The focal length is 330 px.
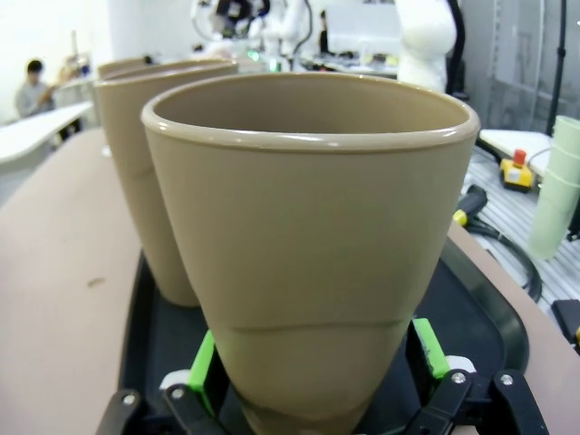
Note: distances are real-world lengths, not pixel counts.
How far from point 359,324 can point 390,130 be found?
0.07 m

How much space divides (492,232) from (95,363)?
620 mm

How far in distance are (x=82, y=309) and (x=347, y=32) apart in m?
2.01

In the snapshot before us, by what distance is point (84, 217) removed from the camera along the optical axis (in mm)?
335

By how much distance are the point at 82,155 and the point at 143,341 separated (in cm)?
50.2

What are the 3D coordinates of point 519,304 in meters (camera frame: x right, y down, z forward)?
(0.182, 0.065, 0.211)

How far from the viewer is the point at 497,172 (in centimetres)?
78.5

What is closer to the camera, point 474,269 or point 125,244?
point 474,269

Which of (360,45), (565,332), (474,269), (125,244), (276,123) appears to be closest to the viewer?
(276,123)

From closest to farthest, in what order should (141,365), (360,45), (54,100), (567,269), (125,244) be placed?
(141,365) → (125,244) → (567,269) → (360,45) → (54,100)

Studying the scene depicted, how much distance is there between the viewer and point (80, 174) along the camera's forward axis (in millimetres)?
452

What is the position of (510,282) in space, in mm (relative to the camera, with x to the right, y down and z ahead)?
(188, 51, 233)

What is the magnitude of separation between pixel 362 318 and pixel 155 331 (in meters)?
0.18

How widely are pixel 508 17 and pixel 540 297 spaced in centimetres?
293.3

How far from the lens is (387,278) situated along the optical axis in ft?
0.20

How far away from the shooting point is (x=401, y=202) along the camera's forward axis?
51 millimetres

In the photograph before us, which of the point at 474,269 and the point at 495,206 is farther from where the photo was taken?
the point at 495,206

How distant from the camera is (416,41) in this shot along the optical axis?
1.647 feet

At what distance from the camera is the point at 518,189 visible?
2.248ft

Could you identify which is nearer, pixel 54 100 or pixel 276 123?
pixel 276 123

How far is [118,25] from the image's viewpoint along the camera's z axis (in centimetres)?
284.1

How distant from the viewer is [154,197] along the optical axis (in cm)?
16.6

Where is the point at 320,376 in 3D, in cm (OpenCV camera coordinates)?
(0.8, 4.1, 8.1)
